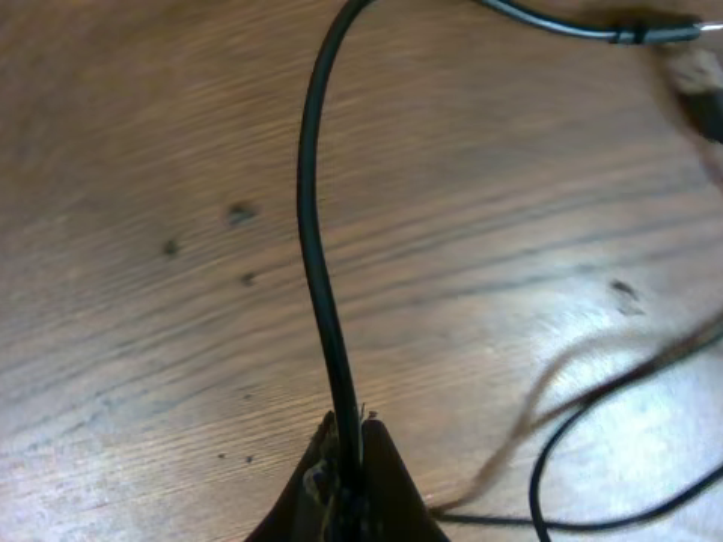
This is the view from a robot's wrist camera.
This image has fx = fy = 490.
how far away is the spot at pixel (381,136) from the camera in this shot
Roughly 5.0in.
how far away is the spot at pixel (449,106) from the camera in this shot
Roughly 4.9in.
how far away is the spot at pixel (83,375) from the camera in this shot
Roughly 5.5in.
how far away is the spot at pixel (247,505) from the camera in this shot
Roughly 6.5in.
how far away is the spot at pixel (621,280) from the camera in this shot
Roughly 5.9in.
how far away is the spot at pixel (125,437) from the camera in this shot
Roughly 5.9in.
